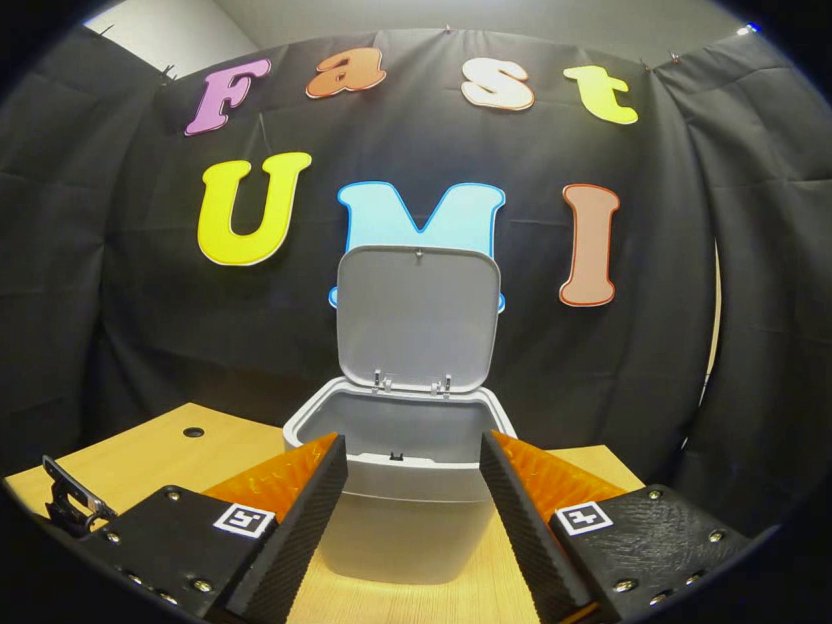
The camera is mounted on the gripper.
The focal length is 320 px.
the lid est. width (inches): 7.6
